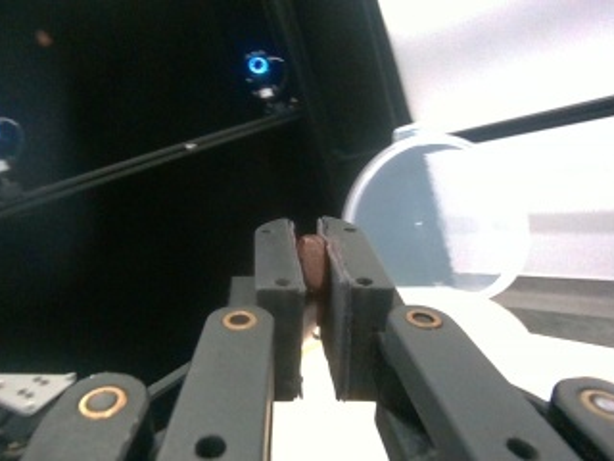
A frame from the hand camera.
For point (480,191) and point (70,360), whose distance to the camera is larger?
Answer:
Point (70,360)
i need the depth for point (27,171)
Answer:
103.5 cm
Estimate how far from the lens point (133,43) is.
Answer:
121.4 cm
